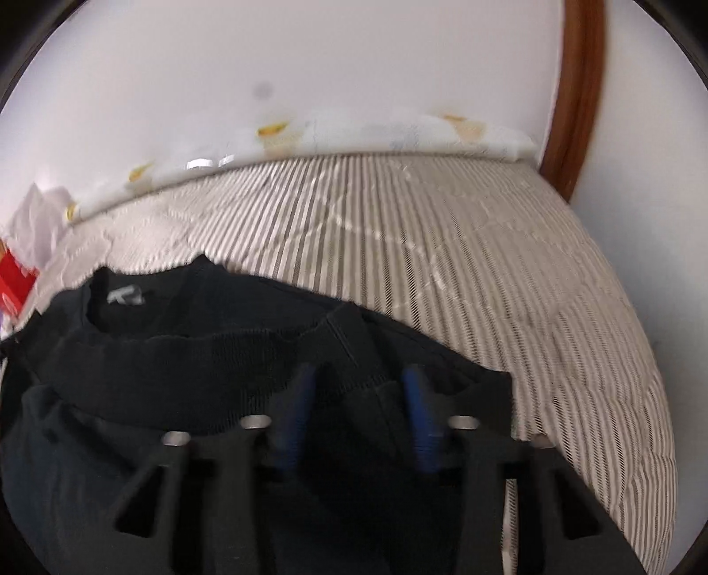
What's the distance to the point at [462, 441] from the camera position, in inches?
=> 2.8in
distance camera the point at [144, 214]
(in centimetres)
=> 28.9cm
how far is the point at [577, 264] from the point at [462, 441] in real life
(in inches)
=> 8.9in
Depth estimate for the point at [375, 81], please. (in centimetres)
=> 27.5cm
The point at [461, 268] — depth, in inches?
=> 7.9in
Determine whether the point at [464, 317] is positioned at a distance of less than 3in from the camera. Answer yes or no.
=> No
